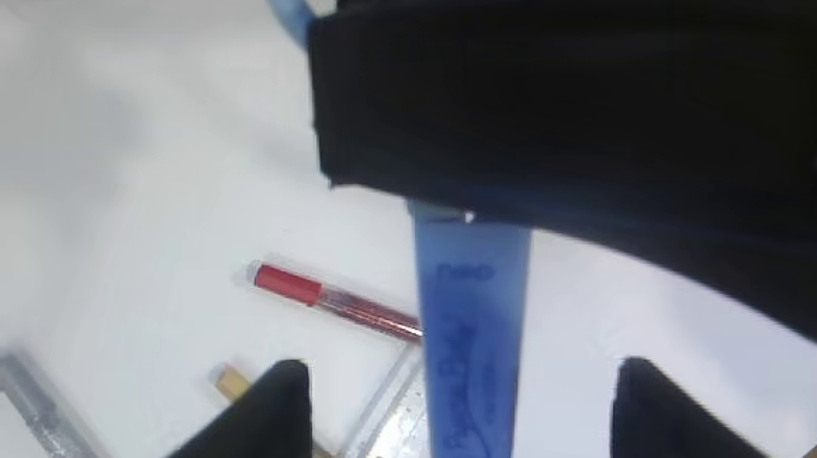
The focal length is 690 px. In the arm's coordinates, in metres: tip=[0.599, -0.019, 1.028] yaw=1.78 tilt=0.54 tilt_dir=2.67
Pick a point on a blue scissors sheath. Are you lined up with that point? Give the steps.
Blue scissors sheath: at (471, 389)
Spot straight below the gripper: (464, 406)
Gap right in the picture ≈ -0.003 m
Gap up in the picture ≈ 0.005 m
Picture right, in the arm's axes = (cos(yaw), sin(yaw)) = (cos(1.78), sin(1.78)) = (-0.208, 0.978)
Picture up, in the arm's axes = (-sin(yaw), cos(yaw)) = (-0.978, -0.208)
Move = gap right × picture right + gap up × picture up = -0.003 × (-0.208, 0.978) + 0.005 × (-0.978, -0.208) = (-0.004, -0.004) m
Goal = tip + move = (0.599, -0.019) + (-0.004, -0.004) = (0.595, -0.023) m
Distance to move = √((-0.004)² + (-0.004)²) = 0.006 m
Lined up (within 0.02 m)? 0.006 < 0.02, so yes
